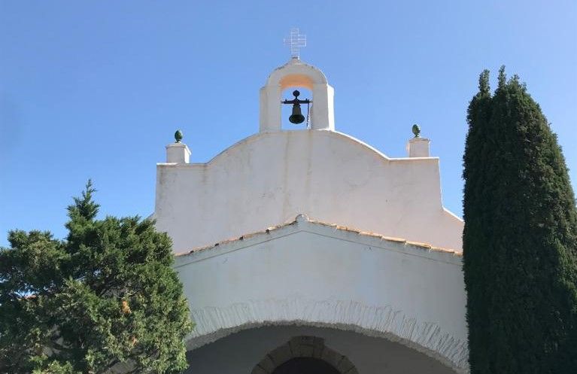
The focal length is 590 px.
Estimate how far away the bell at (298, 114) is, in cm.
1018.0
